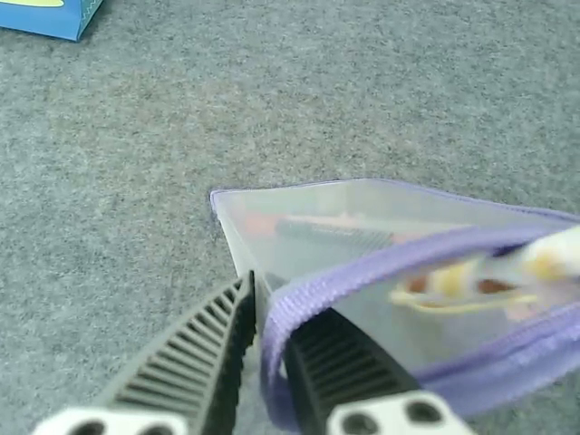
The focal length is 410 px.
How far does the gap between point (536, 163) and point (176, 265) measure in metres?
0.286

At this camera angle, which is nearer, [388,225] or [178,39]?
[388,225]

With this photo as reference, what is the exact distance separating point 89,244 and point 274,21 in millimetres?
249

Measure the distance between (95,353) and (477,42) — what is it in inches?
15.65

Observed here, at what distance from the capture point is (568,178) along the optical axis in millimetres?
319

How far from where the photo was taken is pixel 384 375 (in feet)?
0.291

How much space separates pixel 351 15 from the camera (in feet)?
1.245

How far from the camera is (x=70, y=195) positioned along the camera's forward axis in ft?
0.974

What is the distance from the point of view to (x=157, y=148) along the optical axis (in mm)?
315

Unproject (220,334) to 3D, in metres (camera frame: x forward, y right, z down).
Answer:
(0.104, -0.017, 0.030)

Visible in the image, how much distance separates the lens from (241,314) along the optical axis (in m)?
0.113

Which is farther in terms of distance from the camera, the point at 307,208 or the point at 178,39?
the point at 178,39

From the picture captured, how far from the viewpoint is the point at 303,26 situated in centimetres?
37.2

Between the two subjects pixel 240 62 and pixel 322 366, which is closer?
pixel 322 366

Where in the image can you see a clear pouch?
(362,227)

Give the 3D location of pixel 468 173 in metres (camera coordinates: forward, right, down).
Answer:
(0.317, 0.139, -0.034)

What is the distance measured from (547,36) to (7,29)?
487 mm

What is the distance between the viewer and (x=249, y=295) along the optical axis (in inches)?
4.85
